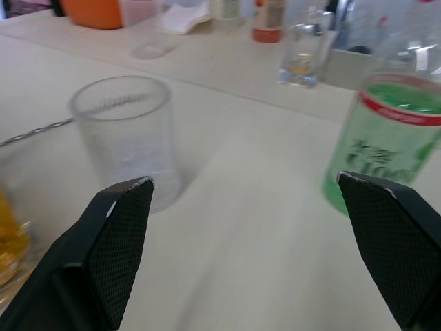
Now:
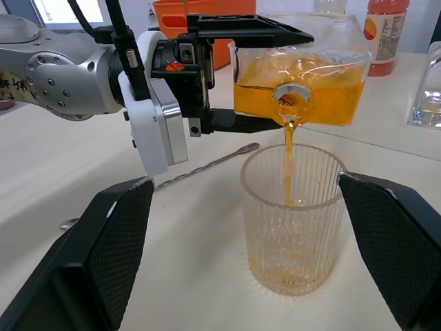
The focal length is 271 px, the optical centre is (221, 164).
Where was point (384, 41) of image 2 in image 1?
[271, 9]
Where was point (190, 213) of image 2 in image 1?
[57, 157]
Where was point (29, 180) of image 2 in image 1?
out of view
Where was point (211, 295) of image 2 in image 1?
[62, 224]
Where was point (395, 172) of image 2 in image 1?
[257, 119]
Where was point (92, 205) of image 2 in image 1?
on the gripper
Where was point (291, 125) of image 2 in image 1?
moved
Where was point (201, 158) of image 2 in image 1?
hidden
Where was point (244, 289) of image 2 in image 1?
hidden
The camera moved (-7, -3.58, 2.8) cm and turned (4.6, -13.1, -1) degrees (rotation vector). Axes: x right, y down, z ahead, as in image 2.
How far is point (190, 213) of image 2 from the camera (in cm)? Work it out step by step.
Match in image 1: (57, 157)
Lens distortion: small
Corrected for the turn = (57, 157) rotated by (-4.6, 13.1, 1) degrees = (132, 176)
Disparity in x = 132 − 190 = -58 px
Pixels from centre = 132 − 221 = -89 px
Depth = (focal length × move right − pixels from centre × move ahead) / disparity = (271 × (-7) − (-89) × 2.8) / (-58) = (-1897 − (-249.2)) / (-58) = -1647.8 / (-58) = 28.4 cm
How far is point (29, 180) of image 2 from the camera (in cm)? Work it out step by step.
Match in image 1: out of view, so can't triangulate
Depth ≈ 35.2 cm
